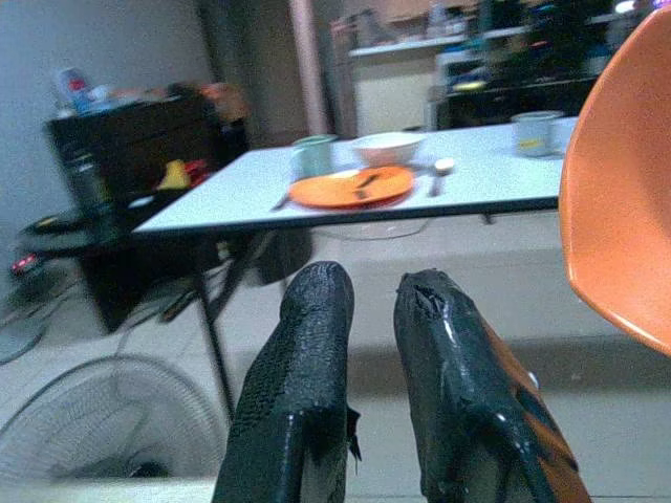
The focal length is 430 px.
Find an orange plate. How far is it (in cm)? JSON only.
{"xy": [331, 191], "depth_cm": 79.8}
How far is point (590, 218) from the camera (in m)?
0.228
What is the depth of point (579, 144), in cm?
21.5
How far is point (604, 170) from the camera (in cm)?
21.8
